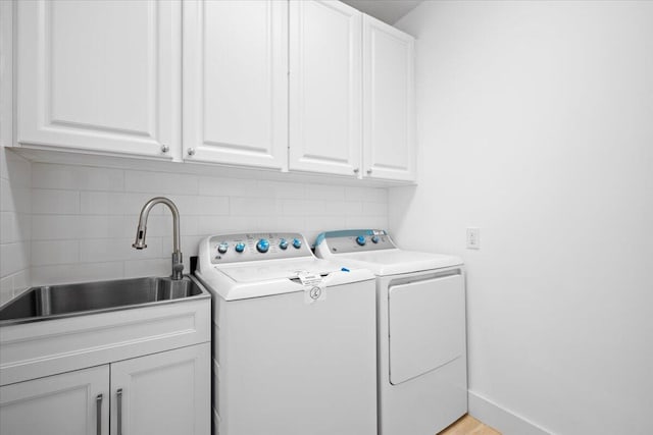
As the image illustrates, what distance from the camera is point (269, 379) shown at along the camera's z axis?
3.67ft

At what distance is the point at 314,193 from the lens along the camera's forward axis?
205 cm

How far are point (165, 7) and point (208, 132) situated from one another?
520 mm

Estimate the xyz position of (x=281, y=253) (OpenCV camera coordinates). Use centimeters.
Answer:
(-26, 21, 171)

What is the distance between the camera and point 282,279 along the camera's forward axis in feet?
3.86

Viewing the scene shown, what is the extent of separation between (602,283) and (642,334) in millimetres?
216

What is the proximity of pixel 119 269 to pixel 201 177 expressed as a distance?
2.00 feet

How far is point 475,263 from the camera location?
1759 mm

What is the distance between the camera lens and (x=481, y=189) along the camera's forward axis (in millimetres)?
1731

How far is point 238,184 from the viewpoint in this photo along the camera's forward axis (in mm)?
1764

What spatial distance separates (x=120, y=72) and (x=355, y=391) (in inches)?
65.1

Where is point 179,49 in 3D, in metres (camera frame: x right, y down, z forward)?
(-0.63, -0.72, 1.26)

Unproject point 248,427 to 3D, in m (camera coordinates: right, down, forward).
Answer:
(-0.28, 0.76, 1.07)

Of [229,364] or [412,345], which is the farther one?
[412,345]

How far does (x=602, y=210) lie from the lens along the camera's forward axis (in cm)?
127

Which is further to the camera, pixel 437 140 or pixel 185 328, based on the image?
pixel 437 140

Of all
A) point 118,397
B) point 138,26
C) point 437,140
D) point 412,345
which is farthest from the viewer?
point 437,140

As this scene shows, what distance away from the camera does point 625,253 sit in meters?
1.21

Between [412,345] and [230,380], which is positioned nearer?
[230,380]

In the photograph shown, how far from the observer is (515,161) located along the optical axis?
1.57 metres

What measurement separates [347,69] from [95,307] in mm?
1797

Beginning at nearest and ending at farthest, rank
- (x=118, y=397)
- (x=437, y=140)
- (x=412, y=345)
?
(x=118, y=397)
(x=412, y=345)
(x=437, y=140)

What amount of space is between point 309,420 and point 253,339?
444 millimetres
